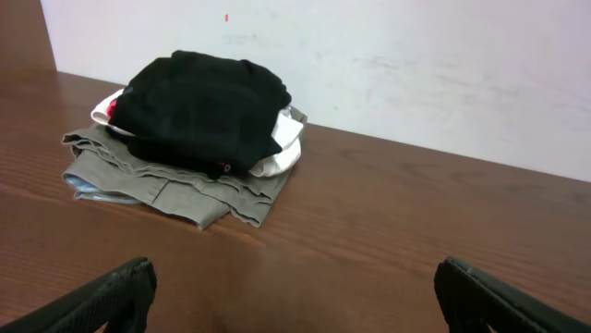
camera depth of the black garment at pixel (201, 102):
34.9cm
depth of the white garment at pixel (275, 165):
37.6cm
the black garment at pixel (201, 102) breadth:
18.0cm
